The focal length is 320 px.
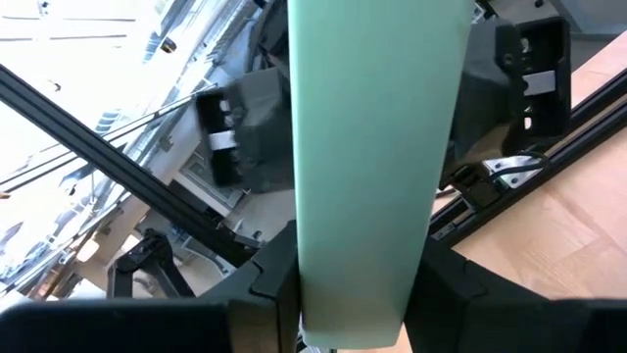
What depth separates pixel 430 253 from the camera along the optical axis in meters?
0.08

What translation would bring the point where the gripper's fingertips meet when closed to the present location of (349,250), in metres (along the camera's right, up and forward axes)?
(-0.002, 0.001, -0.034)

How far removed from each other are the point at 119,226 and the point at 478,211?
4913 mm

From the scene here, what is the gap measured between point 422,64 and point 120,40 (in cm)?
418.5

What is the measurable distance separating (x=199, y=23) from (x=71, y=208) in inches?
114.60

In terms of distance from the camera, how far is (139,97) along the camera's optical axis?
398.9cm

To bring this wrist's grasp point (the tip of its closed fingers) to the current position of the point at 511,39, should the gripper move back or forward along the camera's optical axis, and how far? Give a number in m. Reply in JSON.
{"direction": "forward", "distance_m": 0.020}

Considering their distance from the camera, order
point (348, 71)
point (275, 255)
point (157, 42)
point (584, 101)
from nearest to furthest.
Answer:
point (348, 71) < point (275, 255) < point (584, 101) < point (157, 42)

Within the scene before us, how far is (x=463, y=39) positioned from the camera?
0.174 feet

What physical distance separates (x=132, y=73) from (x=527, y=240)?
14.100ft

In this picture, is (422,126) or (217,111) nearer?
(422,126)

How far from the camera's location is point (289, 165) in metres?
0.14

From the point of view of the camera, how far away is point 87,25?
2985 millimetres

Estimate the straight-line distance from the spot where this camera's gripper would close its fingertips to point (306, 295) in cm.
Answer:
3.1

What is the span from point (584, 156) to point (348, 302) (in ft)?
1.61

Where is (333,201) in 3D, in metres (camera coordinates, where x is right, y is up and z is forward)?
(0.004, -0.005, 0.069)

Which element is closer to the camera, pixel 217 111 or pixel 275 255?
pixel 275 255

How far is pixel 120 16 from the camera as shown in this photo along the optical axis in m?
3.22

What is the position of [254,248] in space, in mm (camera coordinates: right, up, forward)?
(-103, -120, 538)

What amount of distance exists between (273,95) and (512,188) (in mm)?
440

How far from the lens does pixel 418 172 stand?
0.212 feet

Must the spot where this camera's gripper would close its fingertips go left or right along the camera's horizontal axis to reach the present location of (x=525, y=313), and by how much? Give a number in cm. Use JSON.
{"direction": "right", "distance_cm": 2.0}

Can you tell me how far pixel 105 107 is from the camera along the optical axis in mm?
3618

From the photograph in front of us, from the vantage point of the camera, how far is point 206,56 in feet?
14.02

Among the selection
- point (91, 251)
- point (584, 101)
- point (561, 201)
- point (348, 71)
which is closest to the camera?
point (348, 71)

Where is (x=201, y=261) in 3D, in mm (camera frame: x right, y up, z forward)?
(-1370, -1007, 3805)

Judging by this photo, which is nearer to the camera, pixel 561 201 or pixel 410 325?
pixel 410 325
